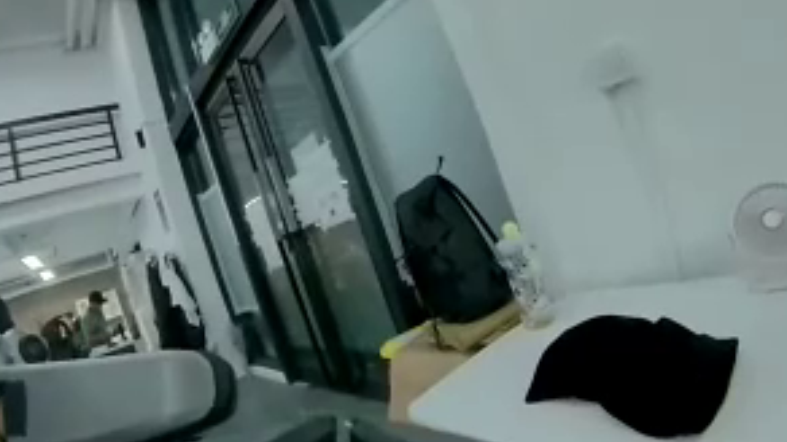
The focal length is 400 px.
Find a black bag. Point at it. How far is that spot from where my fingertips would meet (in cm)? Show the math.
Where the fingertips would meet: pixel (318, 415), depth ≈ 10.7 cm
Black bag: pixel (456, 276), depth ≈ 100.2 cm
Ahead = object depth − fingertip depth = 100.2 − 10.7 = 89.5 cm
Right of the fingertips ≈ 29.4 cm
Down from the fingertips ≈ 7.8 cm
Total distance = √(ahead² + right² + down²) = √(89.5² + 29.4² + 7.8²) = 94.5 cm
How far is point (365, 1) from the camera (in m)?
1.879
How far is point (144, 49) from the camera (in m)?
4.134
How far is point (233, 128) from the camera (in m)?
3.055
